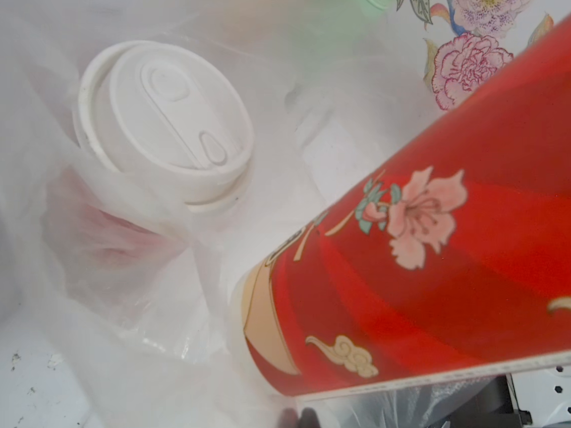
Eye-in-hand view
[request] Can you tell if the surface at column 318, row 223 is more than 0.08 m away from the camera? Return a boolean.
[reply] True
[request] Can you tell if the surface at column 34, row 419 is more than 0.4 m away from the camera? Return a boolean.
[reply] False
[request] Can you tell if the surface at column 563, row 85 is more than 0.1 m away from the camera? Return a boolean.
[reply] False
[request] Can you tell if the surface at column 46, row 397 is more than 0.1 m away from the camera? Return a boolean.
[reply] True
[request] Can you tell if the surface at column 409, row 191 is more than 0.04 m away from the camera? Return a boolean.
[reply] True
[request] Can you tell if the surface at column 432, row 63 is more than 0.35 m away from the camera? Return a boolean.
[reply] True
